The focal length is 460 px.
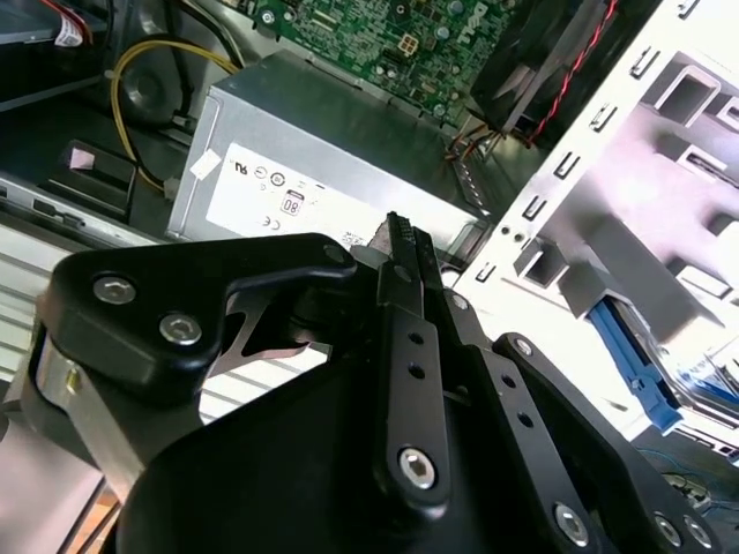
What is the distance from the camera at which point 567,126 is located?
18.7cm

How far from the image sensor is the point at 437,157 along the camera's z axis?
272 mm

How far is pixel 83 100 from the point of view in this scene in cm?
32.4

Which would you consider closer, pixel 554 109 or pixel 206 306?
pixel 206 306

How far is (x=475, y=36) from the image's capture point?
29.9cm

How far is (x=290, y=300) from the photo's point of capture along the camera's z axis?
10.7 centimetres

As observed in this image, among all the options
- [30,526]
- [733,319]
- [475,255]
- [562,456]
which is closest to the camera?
[562,456]

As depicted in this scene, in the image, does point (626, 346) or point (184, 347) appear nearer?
point (184, 347)

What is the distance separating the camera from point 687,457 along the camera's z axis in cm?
175.8

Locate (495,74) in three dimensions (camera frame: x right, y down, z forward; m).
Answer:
(0.069, -0.108, 0.245)

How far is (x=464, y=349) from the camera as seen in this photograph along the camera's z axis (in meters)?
0.10

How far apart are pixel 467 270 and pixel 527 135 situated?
0.07 meters

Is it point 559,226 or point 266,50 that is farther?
point 559,226

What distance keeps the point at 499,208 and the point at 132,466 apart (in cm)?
21.0

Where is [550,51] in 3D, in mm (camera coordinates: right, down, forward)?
(77, -94, 191)

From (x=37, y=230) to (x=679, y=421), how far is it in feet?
1.21

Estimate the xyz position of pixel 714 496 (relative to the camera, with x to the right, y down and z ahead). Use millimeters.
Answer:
(1462, 942, 1912)

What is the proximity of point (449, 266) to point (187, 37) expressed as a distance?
0.25 meters

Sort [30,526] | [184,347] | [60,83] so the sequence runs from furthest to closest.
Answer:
1. [30,526]
2. [60,83]
3. [184,347]

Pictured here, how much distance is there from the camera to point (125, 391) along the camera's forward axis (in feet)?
0.23

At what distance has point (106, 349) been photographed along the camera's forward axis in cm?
6.9

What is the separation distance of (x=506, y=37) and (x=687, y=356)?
8.44 inches

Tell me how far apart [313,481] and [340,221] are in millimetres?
166
